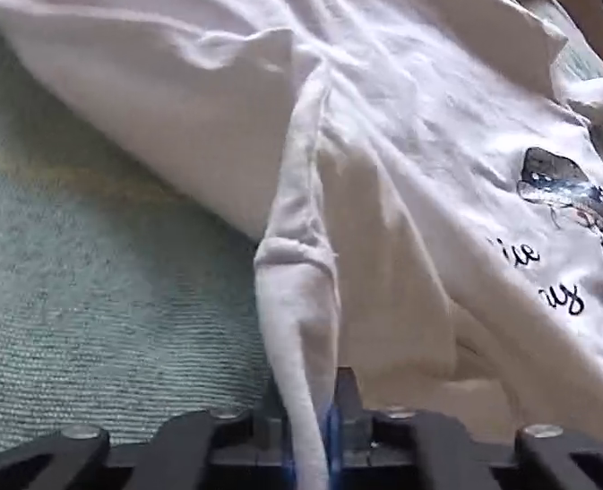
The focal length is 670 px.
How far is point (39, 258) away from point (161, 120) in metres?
0.06

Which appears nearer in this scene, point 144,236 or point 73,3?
point 144,236

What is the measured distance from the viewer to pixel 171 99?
0.18 m

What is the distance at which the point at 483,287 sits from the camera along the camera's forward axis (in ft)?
0.66

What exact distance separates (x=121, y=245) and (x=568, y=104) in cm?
41.0

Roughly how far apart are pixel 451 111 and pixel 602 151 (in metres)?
0.25

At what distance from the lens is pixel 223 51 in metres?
0.19

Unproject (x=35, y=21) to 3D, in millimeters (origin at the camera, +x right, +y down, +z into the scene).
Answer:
(-80, -66, 182)

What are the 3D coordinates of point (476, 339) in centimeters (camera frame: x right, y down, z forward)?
(5.5, 3.0, 20.3)

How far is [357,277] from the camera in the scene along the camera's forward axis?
175mm

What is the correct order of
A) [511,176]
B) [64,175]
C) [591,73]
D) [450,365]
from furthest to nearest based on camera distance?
1. [591,73]
2. [511,176]
3. [450,365]
4. [64,175]

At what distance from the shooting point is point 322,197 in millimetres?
161

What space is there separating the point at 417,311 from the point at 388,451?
3.36 inches

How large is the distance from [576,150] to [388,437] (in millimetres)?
371

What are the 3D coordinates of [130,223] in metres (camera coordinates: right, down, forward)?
(-0.046, -0.006, 0.177)

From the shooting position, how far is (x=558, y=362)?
0.651 feet

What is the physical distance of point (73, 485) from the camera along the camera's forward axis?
7.9 centimetres

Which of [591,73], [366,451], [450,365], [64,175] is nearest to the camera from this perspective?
[366,451]

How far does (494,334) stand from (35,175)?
14.4cm

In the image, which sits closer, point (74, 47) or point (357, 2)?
point (74, 47)

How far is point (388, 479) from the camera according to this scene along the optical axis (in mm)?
98

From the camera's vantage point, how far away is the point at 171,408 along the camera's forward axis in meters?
0.15
